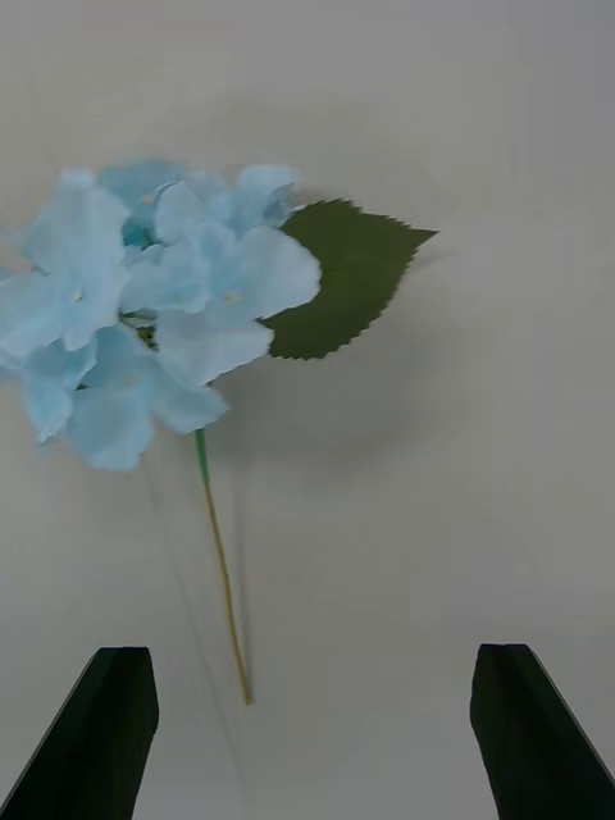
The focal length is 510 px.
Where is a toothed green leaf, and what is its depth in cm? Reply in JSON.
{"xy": [341, 276], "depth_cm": 24.3}
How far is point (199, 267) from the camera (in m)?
0.166
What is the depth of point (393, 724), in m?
0.265
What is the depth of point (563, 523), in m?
0.232
